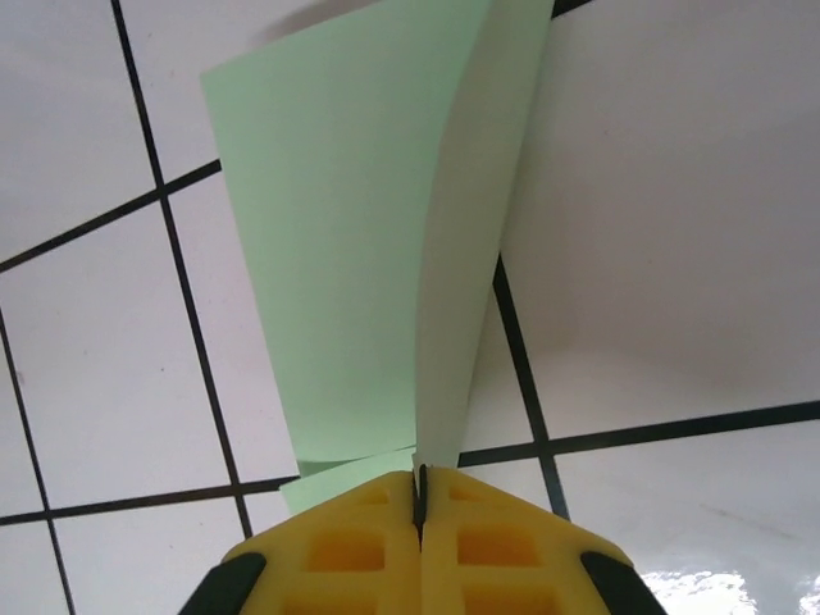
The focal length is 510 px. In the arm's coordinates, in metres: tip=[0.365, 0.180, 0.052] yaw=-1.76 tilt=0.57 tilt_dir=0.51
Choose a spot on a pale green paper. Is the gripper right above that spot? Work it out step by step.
Pale green paper: pixel (314, 490)
Spot straight below the gripper: (481, 439)
Error right in the picture ≈ -0.049 m
Error up in the picture ≈ -0.019 m
Picture right, in the arm's axes = (cos(yaw), sin(yaw)) = (cos(-1.76), sin(-1.76)) = (-0.188, -0.982)
Picture up, in the arm's axes = (-sin(yaw), cos(yaw)) = (0.982, -0.188)
Move = error right × picture right + error up × picture up = -0.049 × (-0.188, -0.982) + (-0.019) × (0.982, -0.188) = (-0.009, 0.052) m
Target = tip + move = (0.365, 0.180) + (-0.009, 0.052) = (0.356, 0.232) m
Length of the move = √((-0.009)² + 0.052²) = 0.053 m
Lined up (within 0.02 m)? 0.053 ≥ 0.02, so no
